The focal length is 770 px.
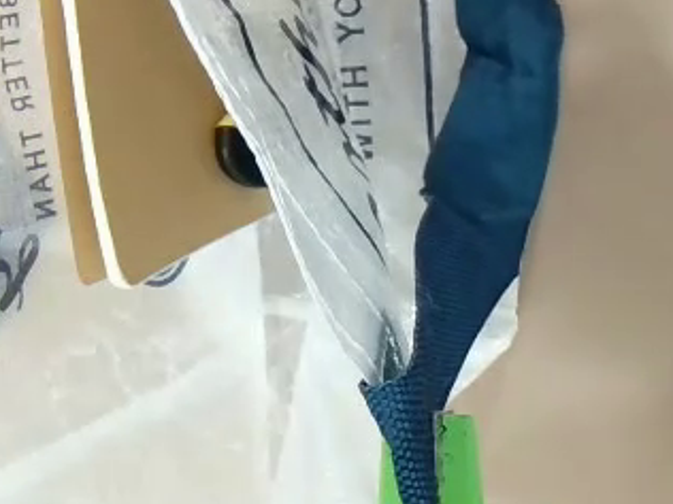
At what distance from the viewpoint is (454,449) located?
0.424 feet

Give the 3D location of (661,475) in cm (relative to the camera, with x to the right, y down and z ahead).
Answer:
(14.4, 9.8, 30.9)

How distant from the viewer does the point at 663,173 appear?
0.291 meters

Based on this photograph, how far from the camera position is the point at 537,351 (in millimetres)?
321

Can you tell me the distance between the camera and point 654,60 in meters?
0.285

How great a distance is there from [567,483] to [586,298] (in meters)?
0.087

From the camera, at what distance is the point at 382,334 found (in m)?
0.125

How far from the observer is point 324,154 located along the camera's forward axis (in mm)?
128

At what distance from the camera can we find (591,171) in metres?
0.302

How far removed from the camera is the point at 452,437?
0.131 metres

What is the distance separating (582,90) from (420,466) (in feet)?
0.734

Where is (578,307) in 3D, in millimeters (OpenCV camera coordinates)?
(102, 23, 312)

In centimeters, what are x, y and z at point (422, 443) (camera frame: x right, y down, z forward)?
(1.4, 3.1, 12.0)

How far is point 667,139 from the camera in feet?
0.946

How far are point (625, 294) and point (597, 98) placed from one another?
82 mm
